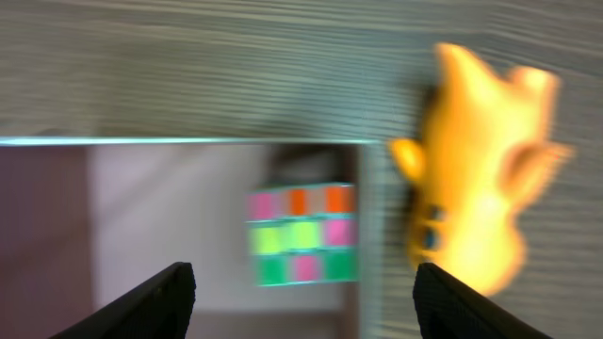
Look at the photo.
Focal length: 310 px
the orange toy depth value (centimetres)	16
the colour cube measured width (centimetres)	6
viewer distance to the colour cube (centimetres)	17
